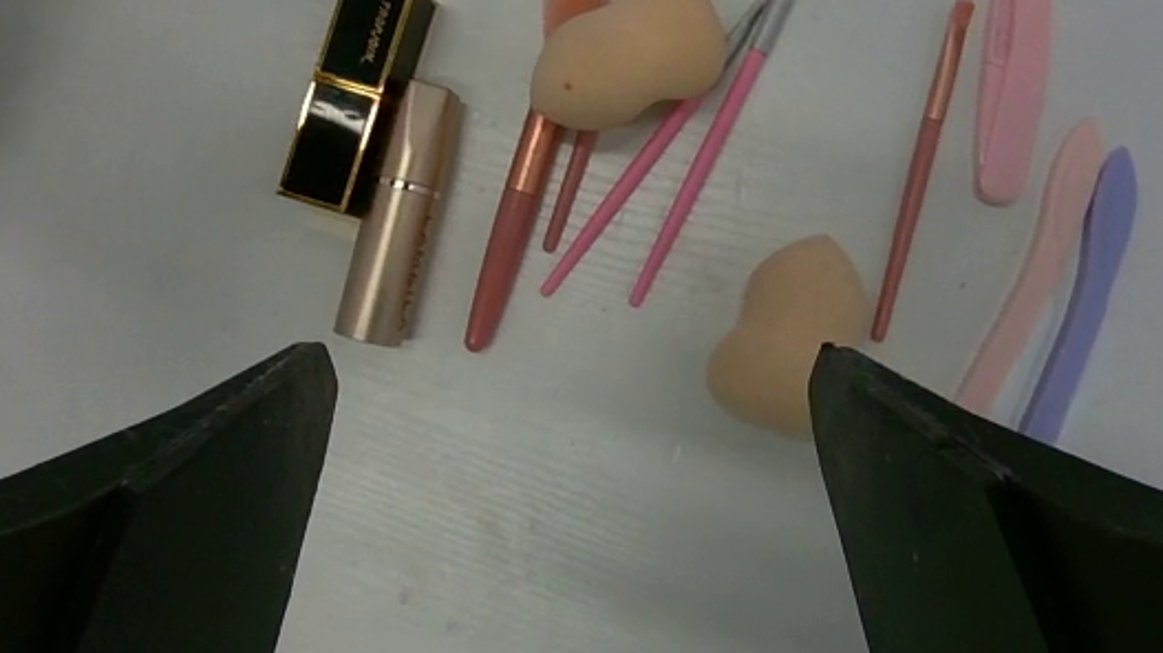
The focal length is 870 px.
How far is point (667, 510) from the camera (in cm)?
25.6
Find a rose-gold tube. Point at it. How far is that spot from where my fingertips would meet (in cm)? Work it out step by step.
Where the fingertips would meet: at (566, 365), depth ≈ 14.9 cm
Rose-gold tube: at (400, 226), depth ≈ 25.4 cm
Forward = object depth - fingertip depth = 25.4 - 14.9 = 10.5 cm
Right of the fingertips ≈ -4.8 cm
Down from the fingertips ≈ -2.6 cm
Total distance = sqrt(forward^2 + right^2 + down^2) = sqrt(10.5^2 + (-4.8)^2 + (-2.6)^2) = 11.8 cm
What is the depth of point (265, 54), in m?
0.282
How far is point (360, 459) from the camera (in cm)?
26.8
